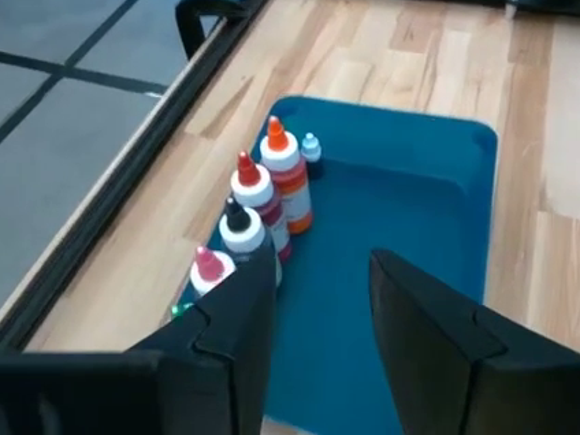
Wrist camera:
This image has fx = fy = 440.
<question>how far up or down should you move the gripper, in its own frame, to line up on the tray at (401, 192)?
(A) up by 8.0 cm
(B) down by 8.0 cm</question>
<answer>B</answer>
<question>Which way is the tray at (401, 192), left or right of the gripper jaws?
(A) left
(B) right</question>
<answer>B</answer>
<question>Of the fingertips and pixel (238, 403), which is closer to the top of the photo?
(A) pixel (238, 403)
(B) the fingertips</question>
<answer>B</answer>
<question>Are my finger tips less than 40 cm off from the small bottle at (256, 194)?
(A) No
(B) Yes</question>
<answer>B</answer>
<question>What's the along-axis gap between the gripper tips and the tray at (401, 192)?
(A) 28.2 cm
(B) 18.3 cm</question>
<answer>A</answer>
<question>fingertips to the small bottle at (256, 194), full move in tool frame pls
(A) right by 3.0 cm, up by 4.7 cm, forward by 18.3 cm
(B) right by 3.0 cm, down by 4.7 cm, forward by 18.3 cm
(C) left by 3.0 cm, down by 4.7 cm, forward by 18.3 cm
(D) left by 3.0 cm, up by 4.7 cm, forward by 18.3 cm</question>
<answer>C</answer>
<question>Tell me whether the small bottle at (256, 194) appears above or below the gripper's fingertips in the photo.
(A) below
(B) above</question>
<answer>B</answer>
